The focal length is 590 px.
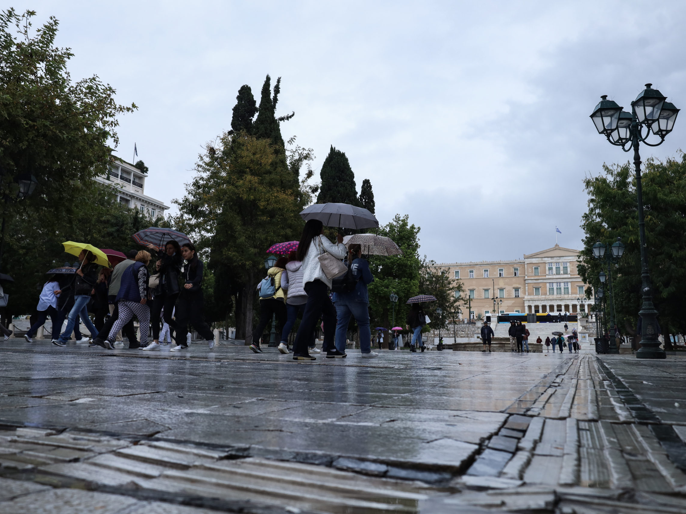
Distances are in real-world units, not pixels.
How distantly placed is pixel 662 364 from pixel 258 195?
1961 centimetres

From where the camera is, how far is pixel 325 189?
146ft

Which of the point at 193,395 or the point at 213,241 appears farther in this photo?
the point at 213,241

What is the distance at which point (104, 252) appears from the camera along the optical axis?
15.0 meters

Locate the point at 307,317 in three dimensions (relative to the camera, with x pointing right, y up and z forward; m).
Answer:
(-0.45, -0.78, 7.51)

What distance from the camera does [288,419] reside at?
2.43 metres

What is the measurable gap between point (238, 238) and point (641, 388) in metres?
23.2

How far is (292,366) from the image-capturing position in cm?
649

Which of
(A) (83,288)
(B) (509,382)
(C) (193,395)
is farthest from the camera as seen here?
(A) (83,288)

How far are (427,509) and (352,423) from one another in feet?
3.59

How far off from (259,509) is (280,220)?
26.6 metres

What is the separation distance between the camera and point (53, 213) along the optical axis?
15.3 meters

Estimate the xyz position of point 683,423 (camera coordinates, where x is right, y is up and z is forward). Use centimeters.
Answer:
(136, -66, 234)

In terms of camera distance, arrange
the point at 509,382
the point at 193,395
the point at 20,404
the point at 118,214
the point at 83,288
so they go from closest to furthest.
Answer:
the point at 20,404
the point at 193,395
the point at 509,382
the point at 83,288
the point at 118,214

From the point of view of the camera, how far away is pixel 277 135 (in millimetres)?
34196

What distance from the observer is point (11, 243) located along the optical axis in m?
25.9

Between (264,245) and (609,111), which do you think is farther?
(264,245)

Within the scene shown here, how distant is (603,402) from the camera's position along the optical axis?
3091mm

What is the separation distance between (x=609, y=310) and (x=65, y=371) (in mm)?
33778

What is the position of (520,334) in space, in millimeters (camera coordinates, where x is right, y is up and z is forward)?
(10243, -4459, 33877)

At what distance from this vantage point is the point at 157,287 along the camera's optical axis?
1042cm

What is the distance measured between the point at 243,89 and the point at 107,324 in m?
28.6

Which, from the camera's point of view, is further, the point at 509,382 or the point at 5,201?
the point at 5,201
